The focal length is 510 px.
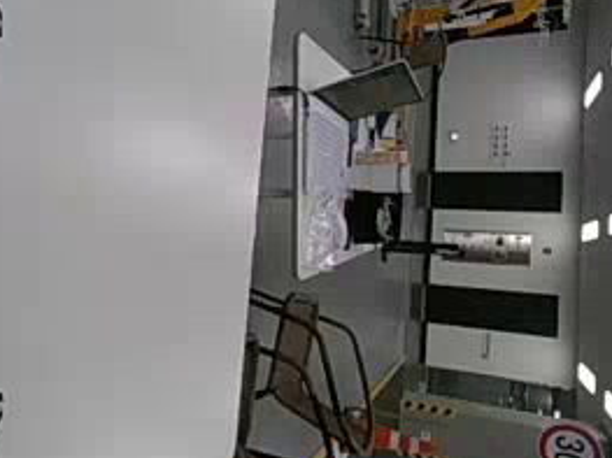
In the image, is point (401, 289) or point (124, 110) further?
point (401, 289)

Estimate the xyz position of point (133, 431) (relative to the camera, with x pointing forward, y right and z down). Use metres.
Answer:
(0.488, -0.171, 0.200)

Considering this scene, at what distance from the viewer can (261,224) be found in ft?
9.112

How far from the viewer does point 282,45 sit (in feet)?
9.779

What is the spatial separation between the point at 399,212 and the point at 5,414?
1.445 meters

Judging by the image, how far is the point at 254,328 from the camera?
276.3 cm

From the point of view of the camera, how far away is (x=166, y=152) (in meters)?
0.516

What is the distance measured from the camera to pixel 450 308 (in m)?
10.222

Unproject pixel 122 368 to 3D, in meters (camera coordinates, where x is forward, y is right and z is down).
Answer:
(0.467, -0.175, 0.133)

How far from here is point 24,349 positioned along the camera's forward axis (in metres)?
0.357

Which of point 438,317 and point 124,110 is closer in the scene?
point 124,110

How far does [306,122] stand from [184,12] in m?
0.693

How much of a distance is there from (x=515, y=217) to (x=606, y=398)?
11.851ft

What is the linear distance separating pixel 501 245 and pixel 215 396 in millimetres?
10052

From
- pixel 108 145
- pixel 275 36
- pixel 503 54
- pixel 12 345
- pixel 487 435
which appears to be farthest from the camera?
pixel 503 54

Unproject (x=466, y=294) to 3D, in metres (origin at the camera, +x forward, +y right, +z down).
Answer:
(10.141, 3.014, 1.234)

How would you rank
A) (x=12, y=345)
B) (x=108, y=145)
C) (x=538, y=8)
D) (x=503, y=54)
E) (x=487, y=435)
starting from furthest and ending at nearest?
1. (x=503, y=54)
2. (x=487, y=435)
3. (x=538, y=8)
4. (x=108, y=145)
5. (x=12, y=345)

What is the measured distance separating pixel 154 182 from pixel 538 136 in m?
10.404

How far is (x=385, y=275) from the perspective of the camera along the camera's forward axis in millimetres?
6699

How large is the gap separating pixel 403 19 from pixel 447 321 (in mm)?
6128

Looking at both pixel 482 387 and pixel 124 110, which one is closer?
pixel 124 110

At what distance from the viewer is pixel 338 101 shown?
131.3 centimetres

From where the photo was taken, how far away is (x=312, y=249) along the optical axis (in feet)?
4.236
